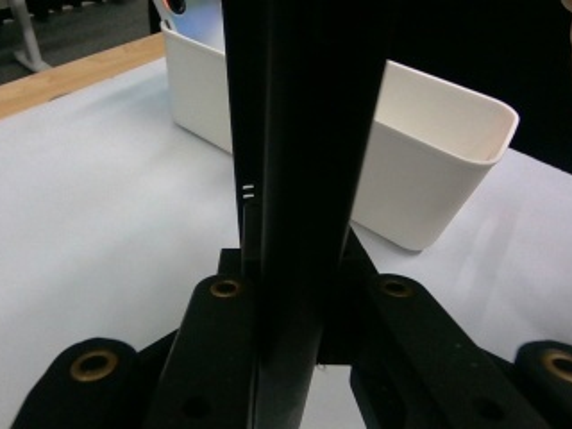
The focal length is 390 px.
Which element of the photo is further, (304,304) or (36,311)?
(36,311)

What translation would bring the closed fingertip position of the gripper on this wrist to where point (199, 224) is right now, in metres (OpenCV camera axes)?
(-0.067, 0.000, 0.182)

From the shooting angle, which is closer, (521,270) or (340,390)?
(340,390)

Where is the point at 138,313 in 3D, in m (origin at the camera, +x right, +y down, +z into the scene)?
(-0.092, 0.062, 0.235)

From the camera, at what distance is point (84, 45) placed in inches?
71.96

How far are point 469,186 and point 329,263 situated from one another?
8.49 inches

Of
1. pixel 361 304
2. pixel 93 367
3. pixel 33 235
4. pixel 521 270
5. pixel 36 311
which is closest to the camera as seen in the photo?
pixel 93 367

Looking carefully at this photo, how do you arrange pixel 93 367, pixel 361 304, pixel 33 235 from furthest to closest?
pixel 33 235 > pixel 361 304 > pixel 93 367

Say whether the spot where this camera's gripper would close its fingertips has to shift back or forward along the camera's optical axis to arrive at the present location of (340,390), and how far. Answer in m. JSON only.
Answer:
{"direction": "forward", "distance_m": 0.112}

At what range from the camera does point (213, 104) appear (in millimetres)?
330

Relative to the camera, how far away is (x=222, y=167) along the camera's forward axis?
13.72 inches

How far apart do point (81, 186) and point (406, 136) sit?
9.77 inches

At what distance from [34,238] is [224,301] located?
0.251 meters

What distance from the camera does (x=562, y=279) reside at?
321mm

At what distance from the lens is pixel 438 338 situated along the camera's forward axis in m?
0.063

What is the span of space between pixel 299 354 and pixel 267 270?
0.021 meters

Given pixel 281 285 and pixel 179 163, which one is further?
pixel 179 163

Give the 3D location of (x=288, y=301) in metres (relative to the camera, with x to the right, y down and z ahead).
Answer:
(0.000, 0.016, 0.070)

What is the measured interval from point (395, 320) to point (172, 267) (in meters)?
0.219

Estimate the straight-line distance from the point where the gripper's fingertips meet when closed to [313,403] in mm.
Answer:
144

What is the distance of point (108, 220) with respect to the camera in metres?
0.281

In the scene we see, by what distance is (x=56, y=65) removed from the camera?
1.661 metres

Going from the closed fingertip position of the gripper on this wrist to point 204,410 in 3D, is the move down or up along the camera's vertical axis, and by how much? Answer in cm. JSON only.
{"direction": "down", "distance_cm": 1.8}

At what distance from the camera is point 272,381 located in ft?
0.269

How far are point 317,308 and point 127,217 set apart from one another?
0.823 feet

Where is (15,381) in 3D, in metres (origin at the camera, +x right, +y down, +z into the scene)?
(-0.145, 0.090, 0.194)

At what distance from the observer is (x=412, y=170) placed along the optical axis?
0.262 metres
